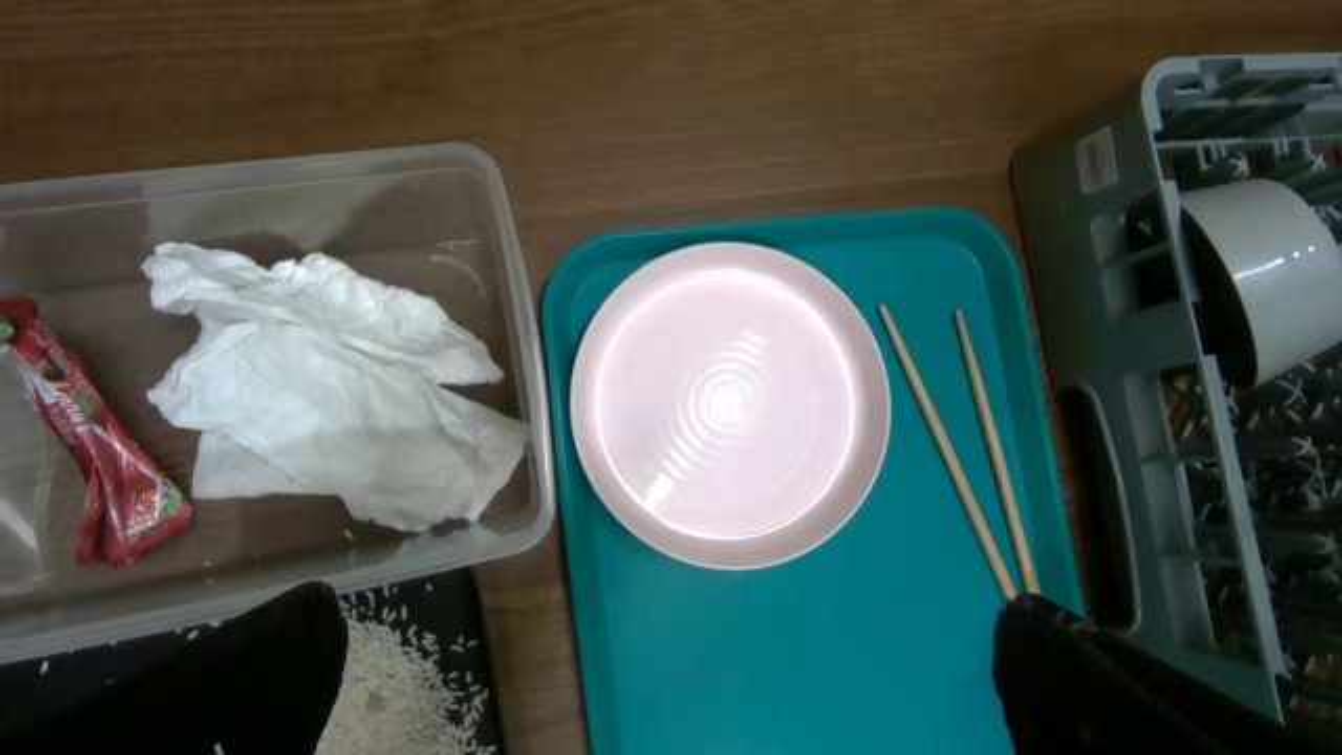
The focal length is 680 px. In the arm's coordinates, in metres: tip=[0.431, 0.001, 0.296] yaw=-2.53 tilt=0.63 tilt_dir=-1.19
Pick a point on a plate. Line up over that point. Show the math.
Plate: pixel (728, 397)
Where the gripper would land: (582, 517)
Error right in the image ≈ 0.083 m
Error up in the image ≈ 0.070 m
Image right, in the arm's axes = (cos(yaw), sin(yaw)) = (cos(-2.53), sin(-2.53)) = (-0.819, -0.574)
Image up, in the arm's axes = (-sin(yaw), cos(yaw)) = (0.574, -0.819)
Move = error right · image right + error up · image up = 0.083 · (-0.819, -0.574) + 0.070 · (0.574, -0.819) = (-0.028, -0.105) m
Target = tip + move = (0.431, 0.001) + (-0.028, -0.105) = (0.403, -0.104) m
Length of the move = √((-0.028)² + (-0.105)²) = 0.109 m
Lined up before moving (within 0.02 m)? 0.109 ≥ 0.02, so no
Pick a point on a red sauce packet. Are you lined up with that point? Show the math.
Red sauce packet: pixel (137, 506)
Where the gripper would land: (582, 517)
Error right in the image ≈ -0.220 m
Error up in the image ≈ 0.005 m
Image right, in the arm's axes = (cos(yaw), sin(yaw)) = (cos(-2.53), sin(-2.53)) = (-0.819, -0.574)
Image up, in the arm's axes = (-sin(yaw), cos(yaw)) = (0.574, -0.819)
Move = error right · image right + error up · image up = -0.220 · (-0.819, -0.574) + 0.005 · (0.574, -0.819) = (0.183, 0.122) m
Target = tip + move = (0.431, 0.001) + (0.183, 0.122) = (0.614, 0.123) m
Length of the move = √(0.183² + 0.122²) = 0.220 m
Lined up (within 0.02 m)? 0.220 ≥ 0.02, so no
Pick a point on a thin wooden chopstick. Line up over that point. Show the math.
Thin wooden chopstick: pixel (967, 342)
Where the gripper would land: (582, 517)
Error right in the image ≈ 0.243 m
Error up in the image ≈ 0.112 m
Image right, in the arm's axes = (cos(yaw), sin(yaw)) = (cos(-2.53), sin(-2.53)) = (-0.819, -0.574)
Image up, in the arm's axes = (-sin(yaw), cos(yaw)) = (0.574, -0.819)
Move = error right · image right + error up · image up = 0.243 · (-0.819, -0.574) + 0.112 · (0.574, -0.819) = (-0.135, -0.231) m
Target = tip + move = (0.431, 0.001) + (-0.135, -0.231) = (0.296, -0.230) m
Length of the move = √((-0.135)² + (-0.231)²) = 0.268 m
Lined up before moving (within 0.02 m)? 0.268 ≥ 0.02, so no
